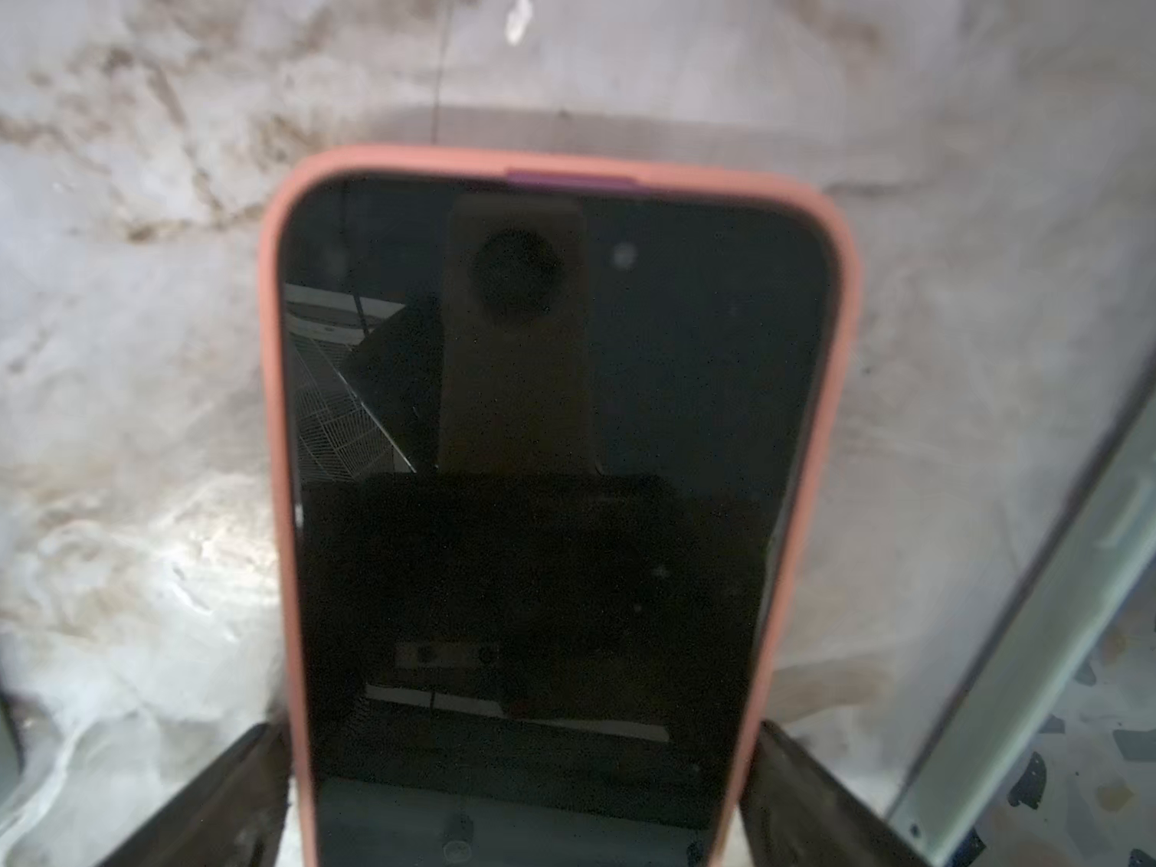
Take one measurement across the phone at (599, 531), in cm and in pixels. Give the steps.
Actual size ≈ 7.5 cm
Edge pixels: (278, 531), (803, 531)
Size in pixels = 803 − 278 = 525 px
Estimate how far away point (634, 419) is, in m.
0.069
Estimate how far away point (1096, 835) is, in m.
0.091
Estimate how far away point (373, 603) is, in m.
0.077
